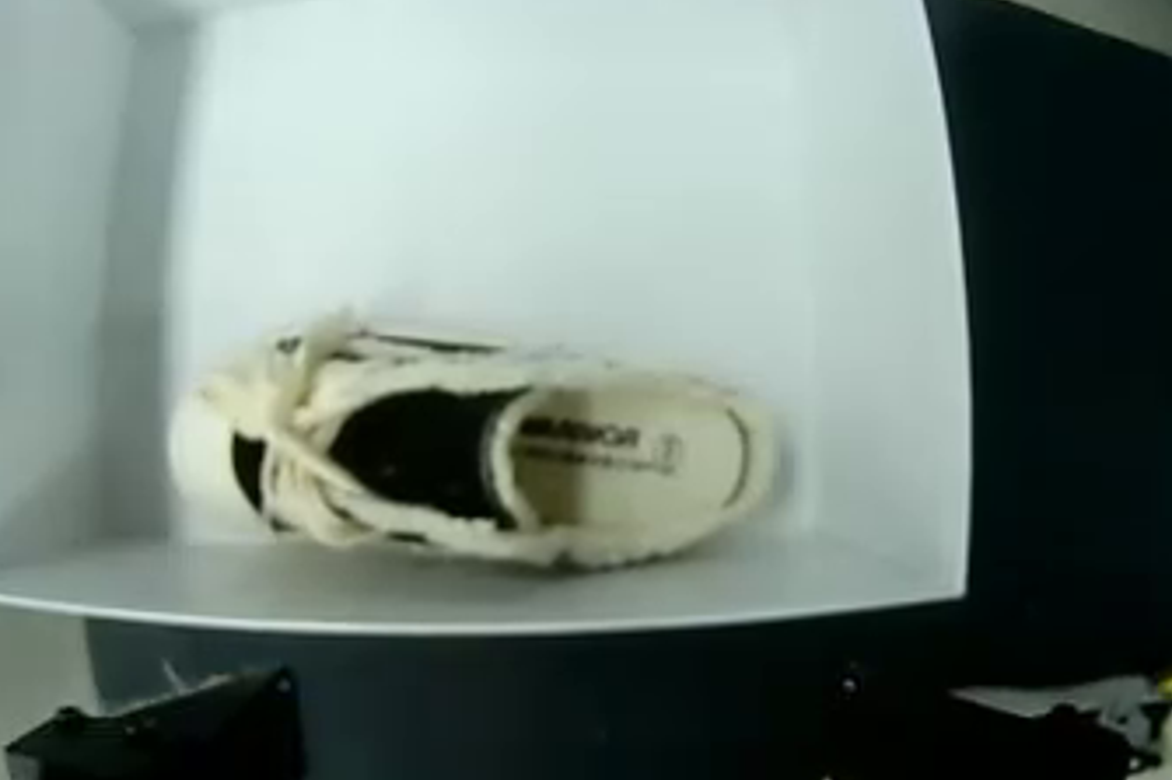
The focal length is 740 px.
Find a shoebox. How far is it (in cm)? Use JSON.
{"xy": [547, 71], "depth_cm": 34.1}
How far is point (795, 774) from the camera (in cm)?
34.6
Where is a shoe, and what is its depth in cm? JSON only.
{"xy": [351, 438], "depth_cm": 28.3}
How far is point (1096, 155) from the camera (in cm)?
34.4
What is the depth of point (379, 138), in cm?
34.1
